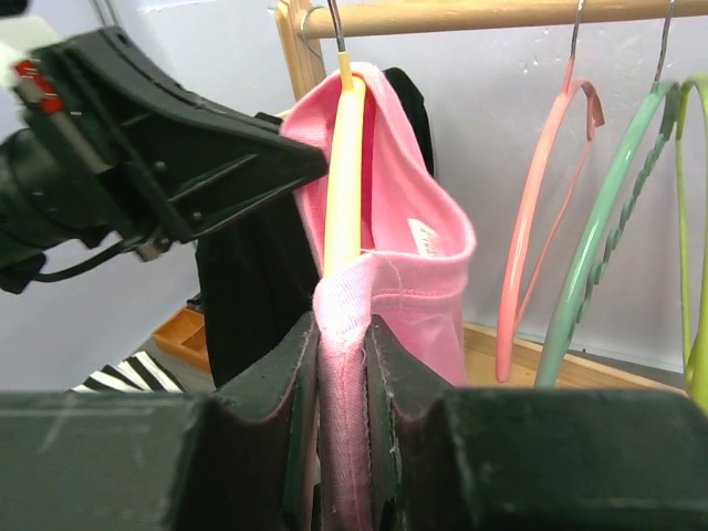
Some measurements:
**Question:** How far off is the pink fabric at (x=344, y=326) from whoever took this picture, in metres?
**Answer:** The depth is 0.121 metres.

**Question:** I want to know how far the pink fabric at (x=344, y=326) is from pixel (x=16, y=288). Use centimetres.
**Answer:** It comes to 22.8 centimetres.

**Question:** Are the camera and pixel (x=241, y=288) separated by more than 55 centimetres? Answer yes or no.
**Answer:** no

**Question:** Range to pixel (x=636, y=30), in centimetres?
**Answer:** The camera is 49.8 centimetres from pixel (x=636, y=30).

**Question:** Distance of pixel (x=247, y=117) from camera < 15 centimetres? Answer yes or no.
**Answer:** no

